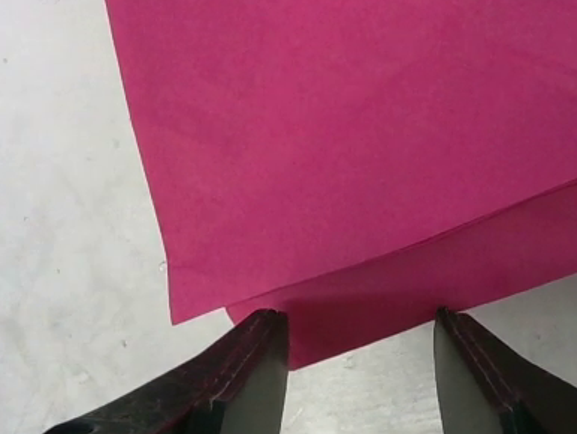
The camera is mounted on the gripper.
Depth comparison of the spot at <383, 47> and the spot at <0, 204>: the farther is the spot at <0, 204>.
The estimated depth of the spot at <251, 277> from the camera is 15.3 cm.
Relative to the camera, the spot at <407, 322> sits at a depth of 14.6 cm.
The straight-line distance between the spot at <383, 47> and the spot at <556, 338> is 11.1 cm.
